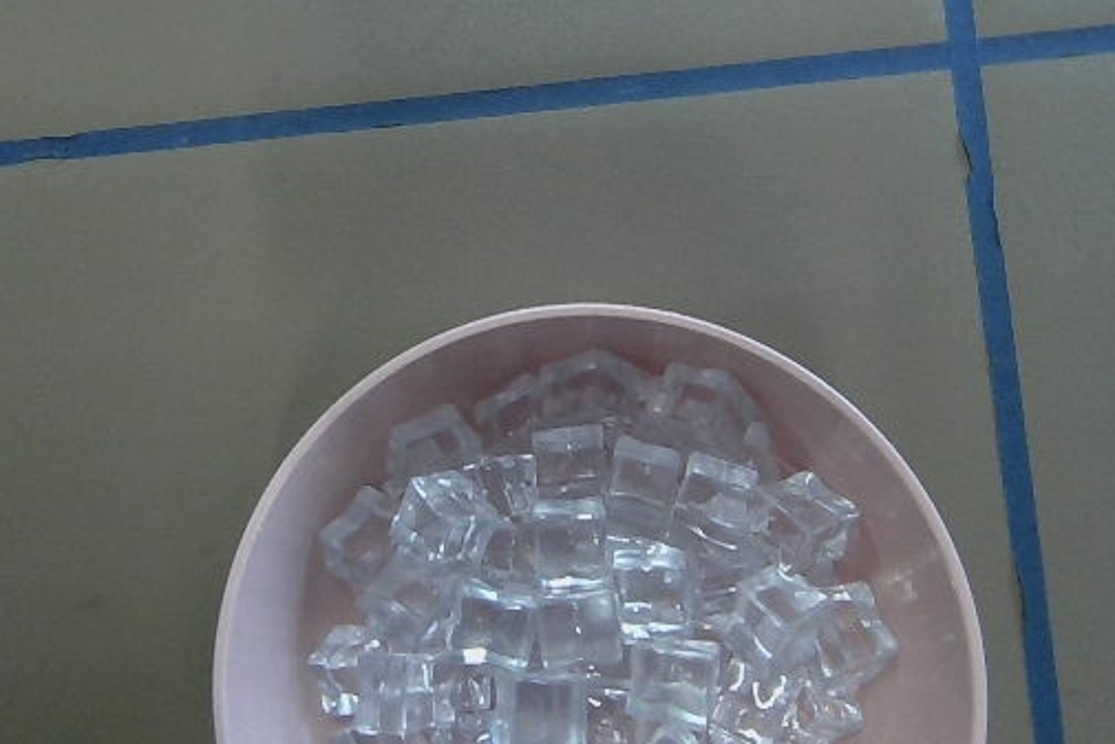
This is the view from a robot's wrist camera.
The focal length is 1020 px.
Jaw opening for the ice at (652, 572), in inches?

That'd be about 0.9 inches.

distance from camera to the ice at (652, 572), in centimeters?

Roughly 31.0 centimeters.

